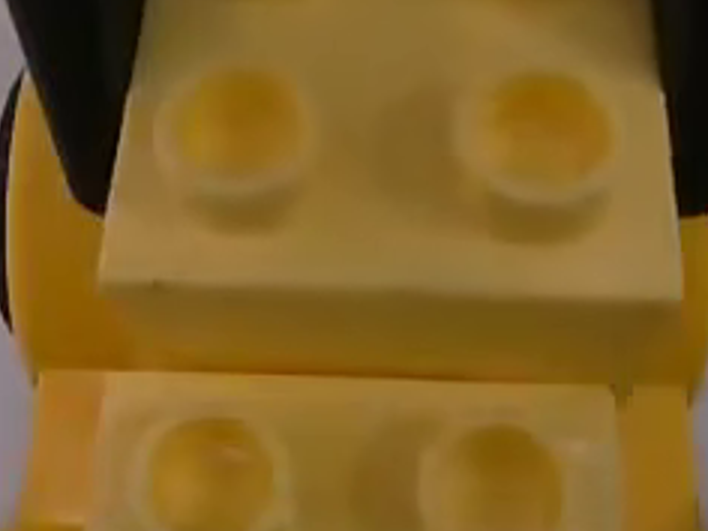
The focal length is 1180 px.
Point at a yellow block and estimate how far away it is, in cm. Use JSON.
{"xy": [394, 154], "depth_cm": 6.8}
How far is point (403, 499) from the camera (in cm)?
6.5
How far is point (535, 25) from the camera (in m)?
0.07
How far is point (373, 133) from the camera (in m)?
0.07
